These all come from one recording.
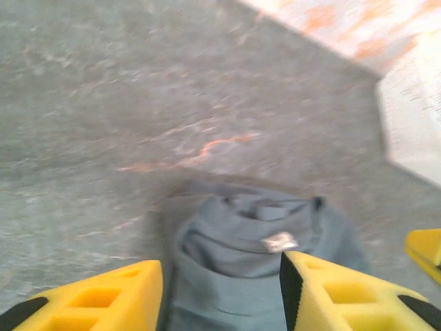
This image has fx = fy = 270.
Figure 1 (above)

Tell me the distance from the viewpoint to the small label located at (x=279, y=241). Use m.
About 0.251 meters.

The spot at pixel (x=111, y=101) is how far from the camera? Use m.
About 0.270 meters.

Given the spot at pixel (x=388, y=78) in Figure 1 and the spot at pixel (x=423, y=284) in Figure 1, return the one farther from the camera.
The spot at pixel (x=388, y=78) in Figure 1.

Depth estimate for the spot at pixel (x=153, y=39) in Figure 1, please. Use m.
About 0.320 meters.

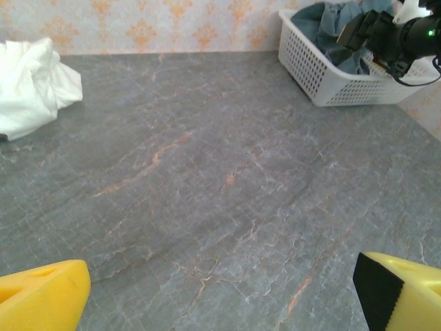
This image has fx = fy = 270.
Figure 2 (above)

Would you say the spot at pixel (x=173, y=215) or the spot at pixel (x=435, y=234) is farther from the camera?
The spot at pixel (x=435, y=234).

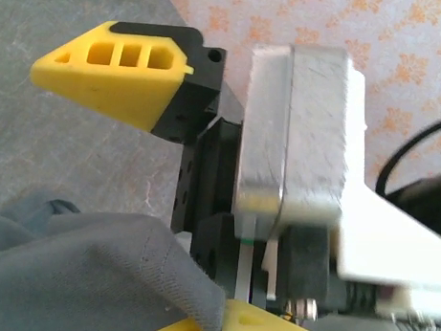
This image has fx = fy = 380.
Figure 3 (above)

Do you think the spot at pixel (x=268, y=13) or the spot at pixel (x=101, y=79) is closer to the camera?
The spot at pixel (x=101, y=79).

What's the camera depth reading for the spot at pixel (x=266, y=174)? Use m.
About 0.080 meters.

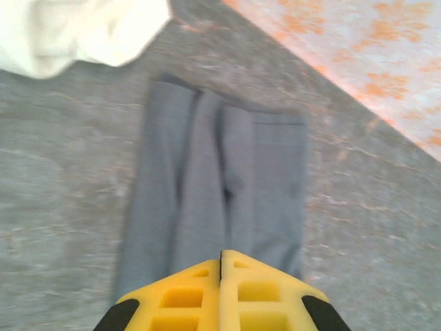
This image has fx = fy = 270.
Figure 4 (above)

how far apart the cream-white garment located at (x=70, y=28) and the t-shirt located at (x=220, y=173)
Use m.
About 0.176 meters.

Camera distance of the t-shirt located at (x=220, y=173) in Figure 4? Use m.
About 0.280 meters.

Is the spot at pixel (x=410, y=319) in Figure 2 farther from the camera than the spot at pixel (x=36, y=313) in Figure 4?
No.

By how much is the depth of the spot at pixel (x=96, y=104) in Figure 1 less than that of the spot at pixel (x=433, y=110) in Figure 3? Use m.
0.388 meters.

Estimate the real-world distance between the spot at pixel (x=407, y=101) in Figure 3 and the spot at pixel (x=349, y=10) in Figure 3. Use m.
About 0.187 meters.

